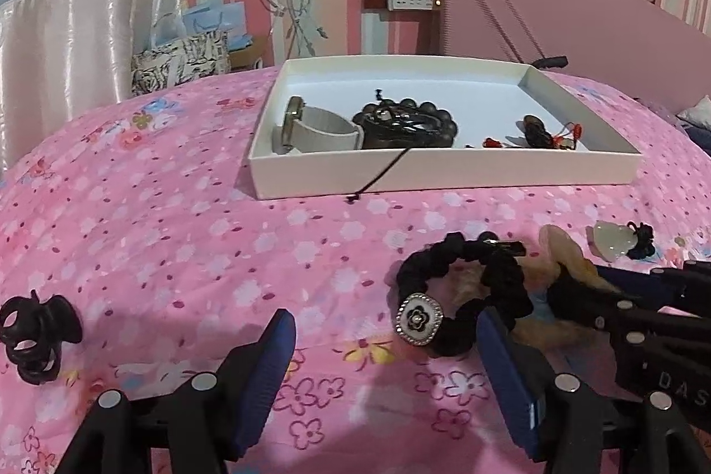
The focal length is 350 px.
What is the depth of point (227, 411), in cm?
6.7
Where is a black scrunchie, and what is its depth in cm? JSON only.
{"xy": [503, 277], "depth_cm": 14.6}
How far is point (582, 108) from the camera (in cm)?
32.2
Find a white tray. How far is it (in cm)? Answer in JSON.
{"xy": [485, 95], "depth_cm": 38.8}
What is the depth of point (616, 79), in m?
1.092
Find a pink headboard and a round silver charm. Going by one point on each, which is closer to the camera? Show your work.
Pink headboard: at (503, 1), depth ≈ 88.3 cm
Round silver charm: at (419, 315), depth ≈ 14.8 cm
Comparison: 14.8 < 88.3
Closer: round silver charm
